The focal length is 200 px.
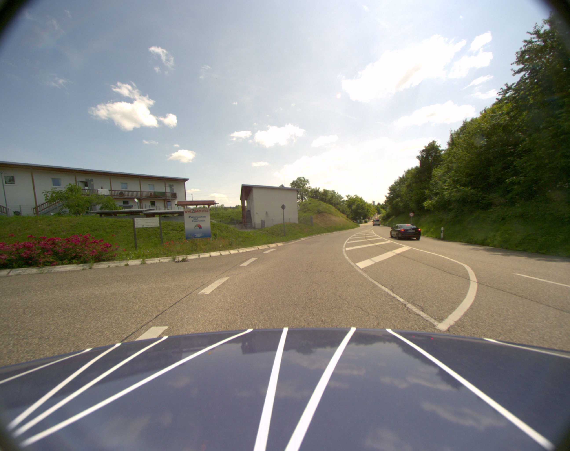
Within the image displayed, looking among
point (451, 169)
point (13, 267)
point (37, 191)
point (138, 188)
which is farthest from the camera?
point (138, 188)

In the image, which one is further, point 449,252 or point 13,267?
point 449,252

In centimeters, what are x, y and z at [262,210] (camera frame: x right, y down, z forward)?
(-358, -259, 3016)

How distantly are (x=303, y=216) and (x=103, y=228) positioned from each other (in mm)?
32626

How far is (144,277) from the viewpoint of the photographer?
21.0 feet

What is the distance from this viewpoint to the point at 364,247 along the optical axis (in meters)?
14.8

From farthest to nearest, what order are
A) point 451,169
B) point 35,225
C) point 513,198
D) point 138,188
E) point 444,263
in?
point 138,188, point 451,169, point 513,198, point 35,225, point 444,263

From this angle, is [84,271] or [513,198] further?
[513,198]

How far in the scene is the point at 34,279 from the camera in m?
6.40

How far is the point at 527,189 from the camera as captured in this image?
12.8 metres

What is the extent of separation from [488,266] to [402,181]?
53.3 metres

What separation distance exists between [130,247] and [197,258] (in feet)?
14.1

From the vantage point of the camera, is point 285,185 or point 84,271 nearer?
point 84,271

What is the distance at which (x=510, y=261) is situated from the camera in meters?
9.13

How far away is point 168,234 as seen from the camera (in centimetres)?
1215

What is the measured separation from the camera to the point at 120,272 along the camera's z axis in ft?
23.1

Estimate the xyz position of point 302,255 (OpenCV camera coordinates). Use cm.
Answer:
(87, 153, 1099)

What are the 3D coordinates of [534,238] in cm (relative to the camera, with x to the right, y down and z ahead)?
(1336, 56, 1077)

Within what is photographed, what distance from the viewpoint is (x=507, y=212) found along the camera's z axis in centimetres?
1373

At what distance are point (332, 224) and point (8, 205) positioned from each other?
46.2 meters

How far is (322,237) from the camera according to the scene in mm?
26258

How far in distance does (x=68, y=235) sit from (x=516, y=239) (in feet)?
80.1

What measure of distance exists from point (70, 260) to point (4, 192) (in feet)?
104
